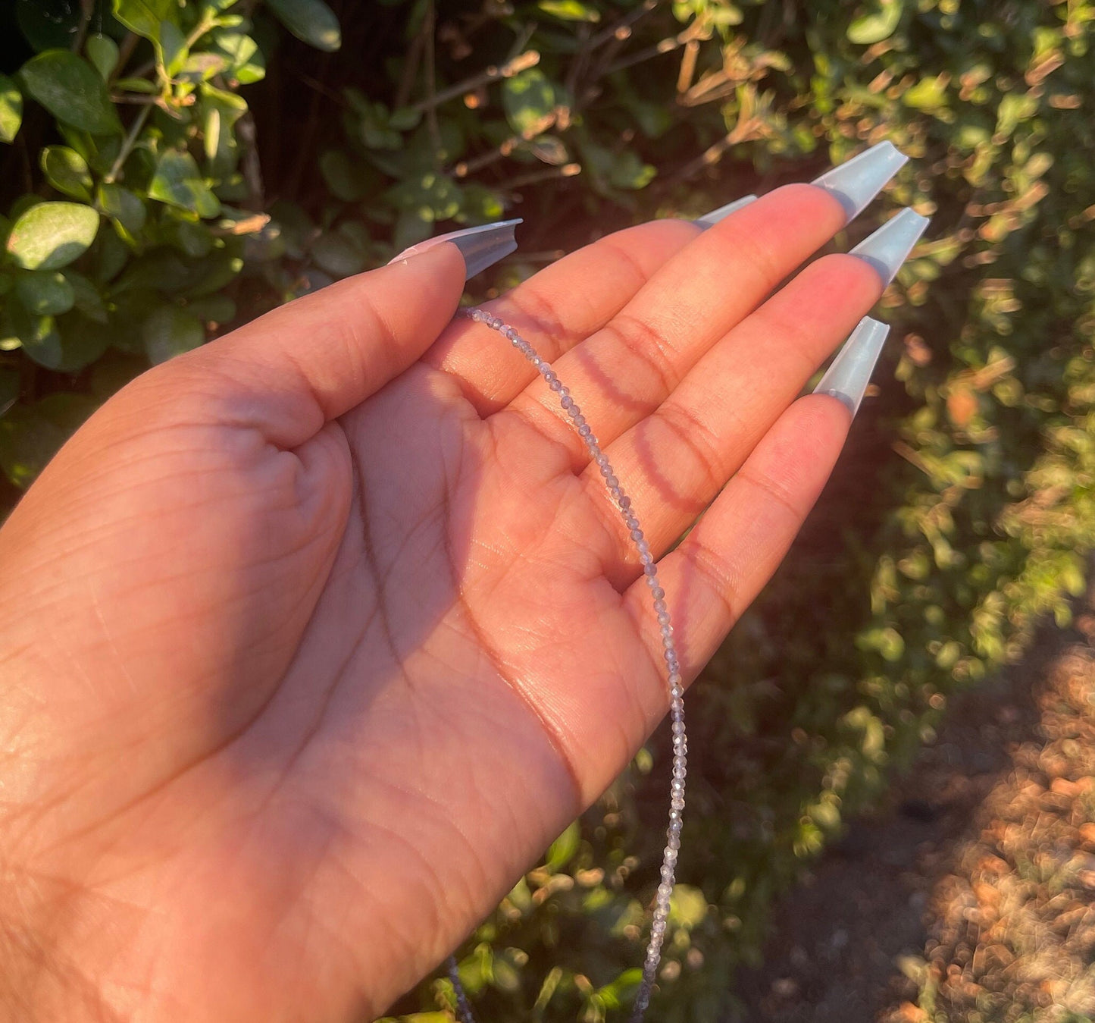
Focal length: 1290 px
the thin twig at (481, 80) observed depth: 42.1 cm.
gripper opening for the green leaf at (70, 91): 1.7 cm.
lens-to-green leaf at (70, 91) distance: 35.0 cm.
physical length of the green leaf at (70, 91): 3.1 cm.
